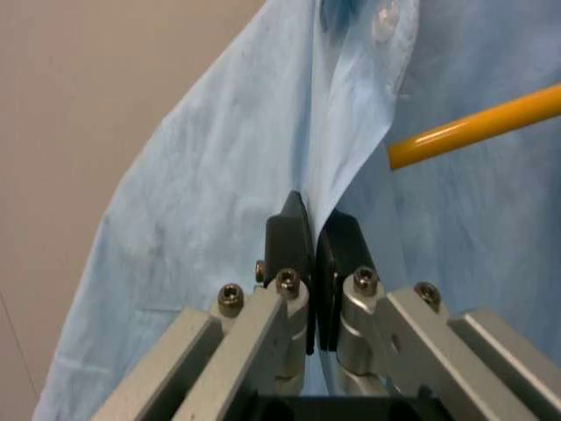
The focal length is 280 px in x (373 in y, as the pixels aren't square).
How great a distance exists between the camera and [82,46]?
1.566 feet

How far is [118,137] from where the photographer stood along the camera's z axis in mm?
507

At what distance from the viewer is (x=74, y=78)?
47.1 cm

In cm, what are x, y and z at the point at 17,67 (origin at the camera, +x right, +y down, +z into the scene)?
(-39.6, -16.4, 43.0)

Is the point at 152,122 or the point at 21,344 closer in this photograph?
the point at 21,344

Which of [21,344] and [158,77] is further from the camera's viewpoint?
[158,77]

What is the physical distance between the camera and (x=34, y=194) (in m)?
0.439

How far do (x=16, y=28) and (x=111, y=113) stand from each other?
14.7 centimetres

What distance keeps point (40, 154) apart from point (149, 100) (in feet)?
0.602

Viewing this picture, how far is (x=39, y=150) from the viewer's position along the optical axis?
17.42 inches

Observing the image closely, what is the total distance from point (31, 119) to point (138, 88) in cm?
16.5

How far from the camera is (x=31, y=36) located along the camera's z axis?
1.441 feet

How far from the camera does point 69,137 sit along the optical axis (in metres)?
0.466

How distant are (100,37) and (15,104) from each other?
0.151 meters

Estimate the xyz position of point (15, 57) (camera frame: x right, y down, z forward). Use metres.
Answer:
(-0.398, -0.175, 0.429)

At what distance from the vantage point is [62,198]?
18.07 inches

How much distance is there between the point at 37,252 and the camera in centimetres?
43.8

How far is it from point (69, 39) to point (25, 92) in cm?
9.4

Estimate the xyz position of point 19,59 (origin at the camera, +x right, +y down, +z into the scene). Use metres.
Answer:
(-0.394, -0.174, 0.431)

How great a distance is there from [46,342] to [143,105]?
0.334 metres
